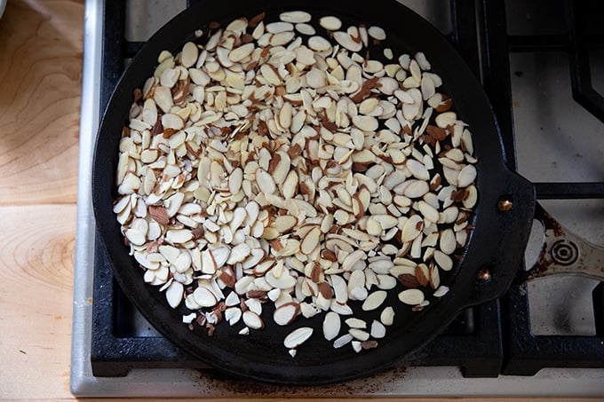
**depth of the skillet handle located at [505, 238]
Tell me briefly.**
Maybe 0.757 metres.

**In this photo, does the pile of sliced almonds lie less than 0.6 metres from the point the shot was taken from?**
no

**How far from the camera would you say the point at [57, 192] is? Tell me briefly.**
Depth: 0.832 metres.

